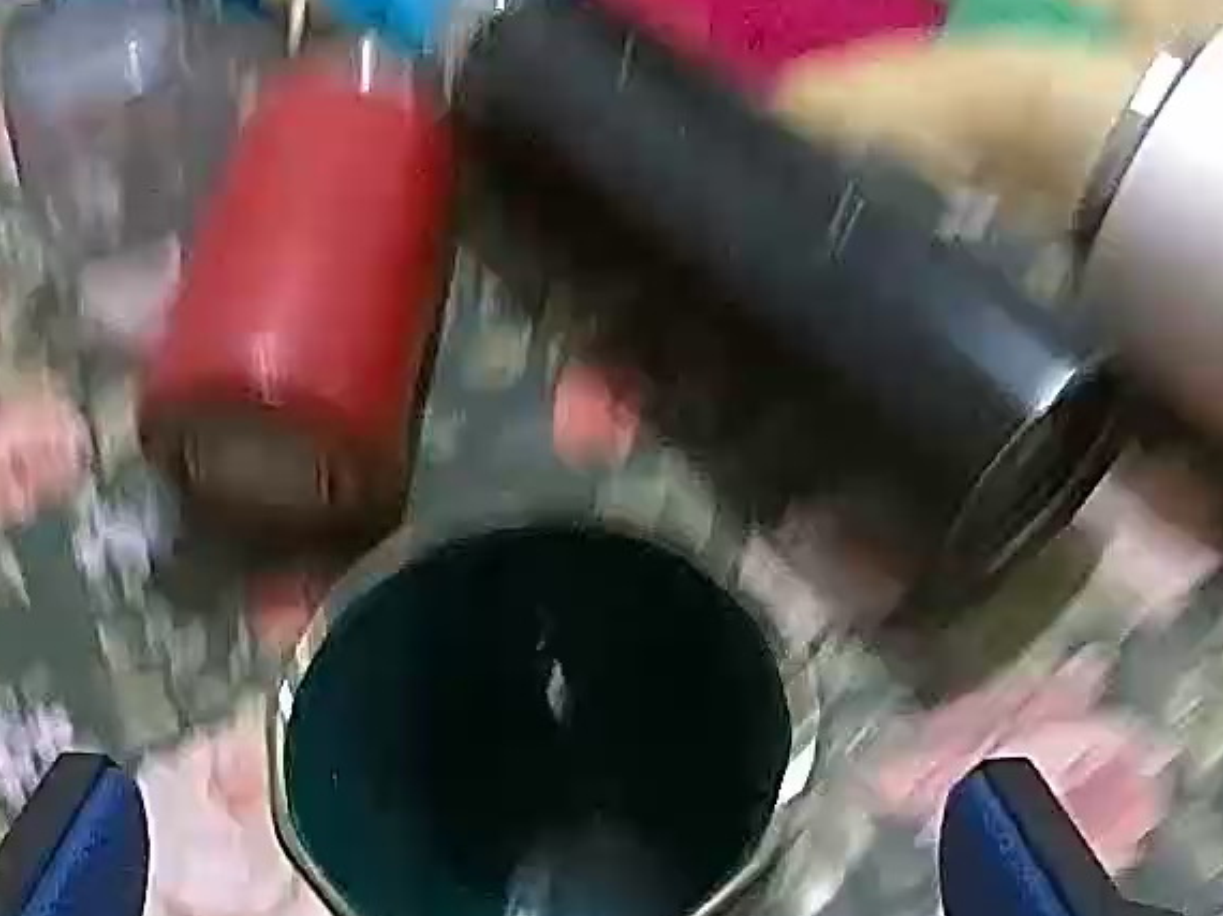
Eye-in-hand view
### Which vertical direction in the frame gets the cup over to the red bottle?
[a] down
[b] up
b

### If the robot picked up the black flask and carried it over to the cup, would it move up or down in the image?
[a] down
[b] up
a

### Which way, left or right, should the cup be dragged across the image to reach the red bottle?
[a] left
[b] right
a

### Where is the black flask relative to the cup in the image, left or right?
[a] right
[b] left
a

